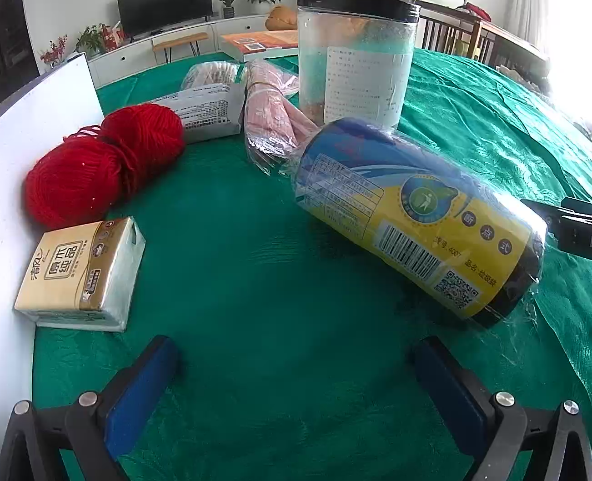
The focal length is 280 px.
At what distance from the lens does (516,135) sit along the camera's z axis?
0.848 feet

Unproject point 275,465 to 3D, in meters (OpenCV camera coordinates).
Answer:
(-0.008, 0.082, 0.078)

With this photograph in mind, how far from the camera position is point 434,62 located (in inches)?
17.83

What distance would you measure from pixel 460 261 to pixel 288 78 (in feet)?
0.86

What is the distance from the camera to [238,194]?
6.68 inches

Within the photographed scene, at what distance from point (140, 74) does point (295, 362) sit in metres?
0.53

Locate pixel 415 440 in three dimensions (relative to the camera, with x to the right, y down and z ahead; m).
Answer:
(0.048, 0.078, 0.082)

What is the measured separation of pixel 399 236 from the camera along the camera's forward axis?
102mm

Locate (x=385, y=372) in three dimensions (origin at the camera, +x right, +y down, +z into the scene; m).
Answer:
(0.037, 0.054, 0.102)

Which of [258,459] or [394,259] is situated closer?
[258,459]

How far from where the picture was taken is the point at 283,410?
0.303 feet

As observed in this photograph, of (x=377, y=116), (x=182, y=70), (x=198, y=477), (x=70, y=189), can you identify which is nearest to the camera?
(x=198, y=477)

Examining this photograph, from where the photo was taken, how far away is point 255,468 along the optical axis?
77mm

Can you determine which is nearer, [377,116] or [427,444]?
[427,444]

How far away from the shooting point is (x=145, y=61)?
1923mm

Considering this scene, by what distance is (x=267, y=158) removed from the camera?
167 millimetres

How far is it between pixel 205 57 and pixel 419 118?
38.9 cm

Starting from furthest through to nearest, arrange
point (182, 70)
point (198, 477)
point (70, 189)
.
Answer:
1. point (182, 70)
2. point (70, 189)
3. point (198, 477)

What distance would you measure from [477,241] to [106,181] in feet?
0.61

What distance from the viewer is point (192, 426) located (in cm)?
8.6

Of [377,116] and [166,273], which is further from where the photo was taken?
[377,116]

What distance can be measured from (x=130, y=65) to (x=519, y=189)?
2.90 metres

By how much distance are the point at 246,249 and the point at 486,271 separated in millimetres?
111
